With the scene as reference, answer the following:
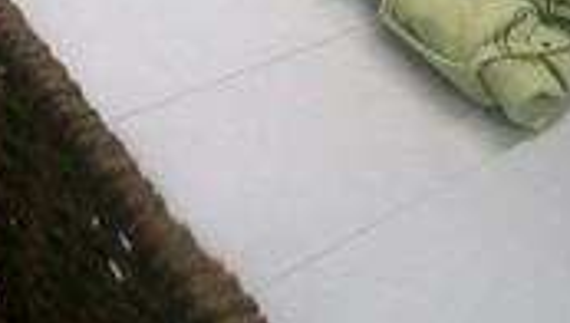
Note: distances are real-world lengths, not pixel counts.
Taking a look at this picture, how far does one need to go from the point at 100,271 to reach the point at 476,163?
0.706ft

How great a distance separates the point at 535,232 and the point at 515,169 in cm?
3.3

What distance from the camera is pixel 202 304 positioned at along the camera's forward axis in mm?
107

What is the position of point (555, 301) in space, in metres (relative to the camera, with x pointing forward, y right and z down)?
(0.279, 0.103, 0.054)

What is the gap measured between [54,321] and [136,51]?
0.549 ft

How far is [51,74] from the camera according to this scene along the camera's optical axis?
0.133 metres

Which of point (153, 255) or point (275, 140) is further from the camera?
point (275, 140)

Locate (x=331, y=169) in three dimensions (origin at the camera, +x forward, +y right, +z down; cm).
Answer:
(29.5, 1.8, 0.4)

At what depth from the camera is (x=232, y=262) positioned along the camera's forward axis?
0.255m

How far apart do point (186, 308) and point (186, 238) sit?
0.012 meters

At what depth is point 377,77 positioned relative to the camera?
0.339 m

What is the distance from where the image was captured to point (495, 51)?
321 millimetres

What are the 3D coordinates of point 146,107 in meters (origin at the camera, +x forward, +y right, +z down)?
(0.293, -0.058, -0.022)

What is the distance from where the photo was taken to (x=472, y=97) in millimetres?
334

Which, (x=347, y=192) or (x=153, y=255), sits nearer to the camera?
(x=153, y=255)

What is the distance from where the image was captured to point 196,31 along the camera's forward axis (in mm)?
330

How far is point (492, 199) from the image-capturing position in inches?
12.02

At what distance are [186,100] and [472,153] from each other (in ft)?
0.418

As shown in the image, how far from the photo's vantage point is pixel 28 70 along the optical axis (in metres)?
0.134

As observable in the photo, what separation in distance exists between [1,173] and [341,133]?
168mm
